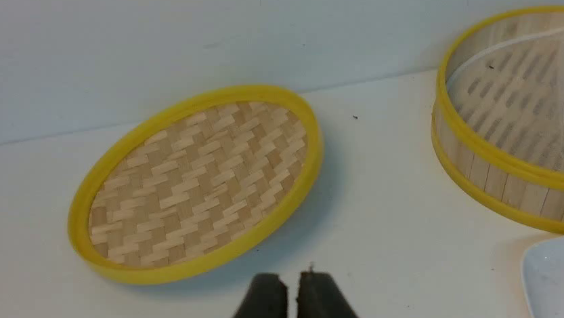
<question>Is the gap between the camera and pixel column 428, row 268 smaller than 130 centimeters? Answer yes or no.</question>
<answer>Yes.</answer>
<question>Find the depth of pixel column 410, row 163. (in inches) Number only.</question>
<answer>25.1</answer>
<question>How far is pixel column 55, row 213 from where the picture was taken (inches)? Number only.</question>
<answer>25.3</answer>
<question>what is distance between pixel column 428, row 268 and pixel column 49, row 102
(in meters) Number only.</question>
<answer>0.446</answer>
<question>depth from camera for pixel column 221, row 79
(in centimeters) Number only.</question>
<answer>70.2</answer>
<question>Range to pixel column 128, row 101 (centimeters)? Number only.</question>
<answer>70.5</answer>
